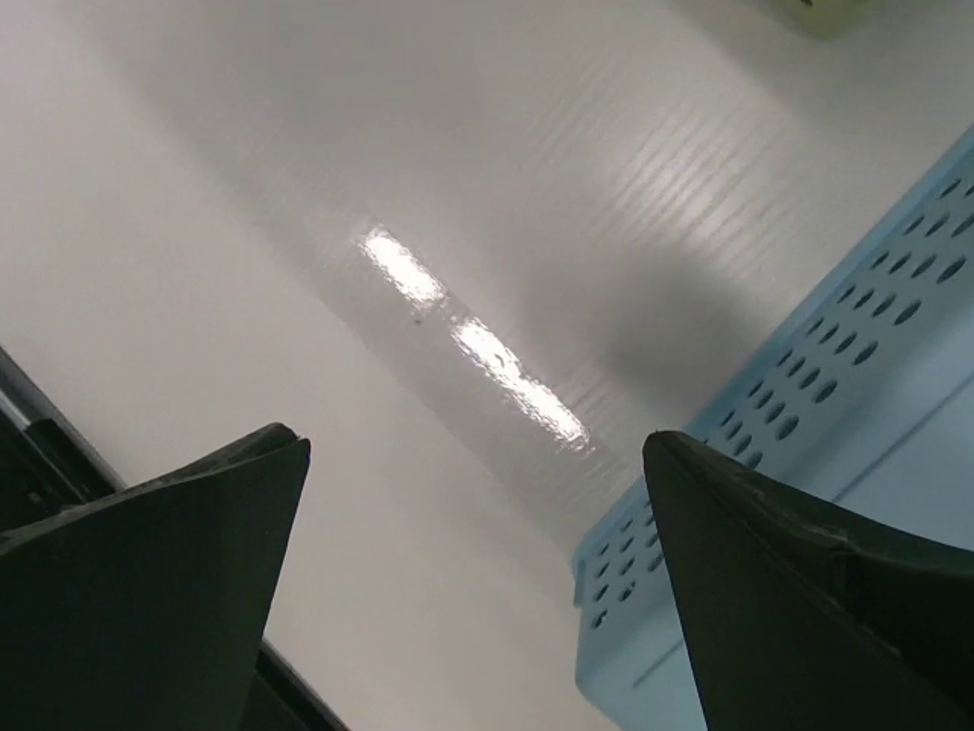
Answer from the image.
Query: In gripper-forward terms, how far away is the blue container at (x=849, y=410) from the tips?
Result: 0.8cm
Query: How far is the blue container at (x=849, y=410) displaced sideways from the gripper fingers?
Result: right by 9.2cm
